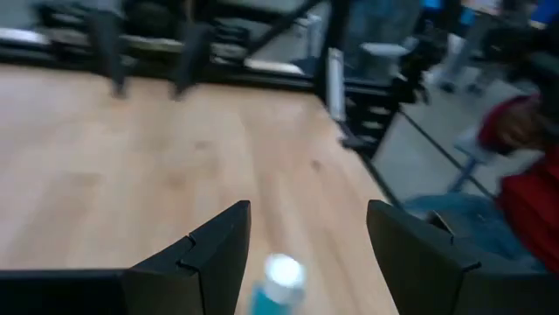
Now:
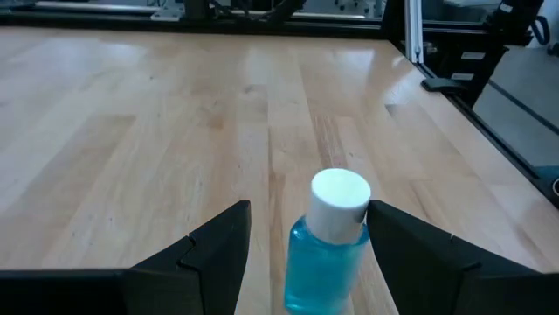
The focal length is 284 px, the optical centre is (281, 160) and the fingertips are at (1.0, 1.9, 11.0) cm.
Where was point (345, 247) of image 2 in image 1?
[287, 306]
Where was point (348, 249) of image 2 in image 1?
[290, 308]
